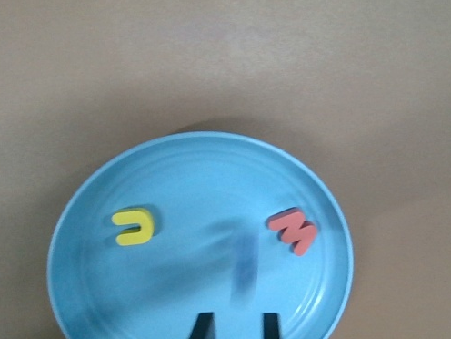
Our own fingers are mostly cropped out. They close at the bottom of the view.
- How far is the blue plate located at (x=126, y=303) laterally from where the fingertips are?
- 8cm left
- how much further does the gripper need to advance to be level with the blue plate
- 8cm
